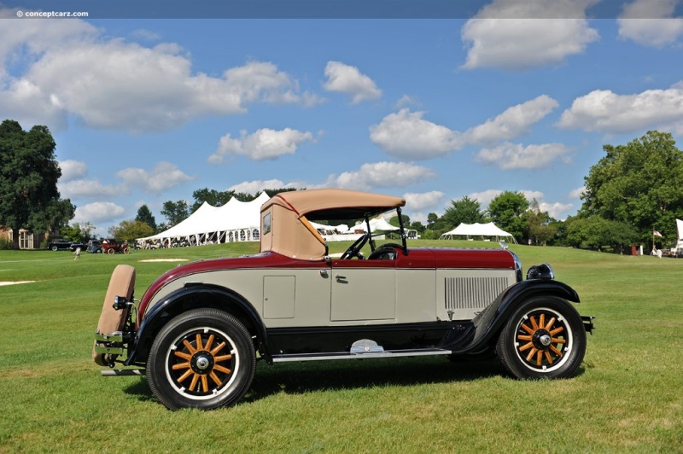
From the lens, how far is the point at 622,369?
22.0 feet

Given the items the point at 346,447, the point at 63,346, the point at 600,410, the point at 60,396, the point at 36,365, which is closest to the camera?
the point at 346,447

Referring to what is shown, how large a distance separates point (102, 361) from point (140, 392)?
57 cm

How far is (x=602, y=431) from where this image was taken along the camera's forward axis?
4516 mm

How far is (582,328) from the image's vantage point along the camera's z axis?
21.1ft

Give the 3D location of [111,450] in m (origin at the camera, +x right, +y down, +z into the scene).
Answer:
(-1.75, 1.70, 4.31)

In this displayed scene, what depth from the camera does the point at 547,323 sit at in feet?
21.2

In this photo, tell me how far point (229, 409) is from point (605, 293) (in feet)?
54.7

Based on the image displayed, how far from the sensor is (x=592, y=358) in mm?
7469

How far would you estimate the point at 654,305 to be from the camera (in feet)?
46.8

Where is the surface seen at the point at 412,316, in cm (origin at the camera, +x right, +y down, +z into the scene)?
(80, 100, 637)

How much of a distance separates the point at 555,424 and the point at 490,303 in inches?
87.6

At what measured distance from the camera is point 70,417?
5.16m

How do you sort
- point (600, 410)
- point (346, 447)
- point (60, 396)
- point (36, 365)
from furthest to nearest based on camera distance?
point (36, 365)
point (60, 396)
point (600, 410)
point (346, 447)

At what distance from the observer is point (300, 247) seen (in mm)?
6062

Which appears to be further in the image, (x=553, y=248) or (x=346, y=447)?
(x=553, y=248)

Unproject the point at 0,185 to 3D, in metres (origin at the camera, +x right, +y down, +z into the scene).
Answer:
(-44.71, -5.43, 74.38)

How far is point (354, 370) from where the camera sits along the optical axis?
7.11 meters

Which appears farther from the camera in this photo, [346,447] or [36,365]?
[36,365]

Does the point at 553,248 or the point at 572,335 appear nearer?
the point at 572,335

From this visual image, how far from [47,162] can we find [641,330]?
8390 cm

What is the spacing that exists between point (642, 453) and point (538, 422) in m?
0.86

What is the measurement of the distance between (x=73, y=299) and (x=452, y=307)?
17.0 m
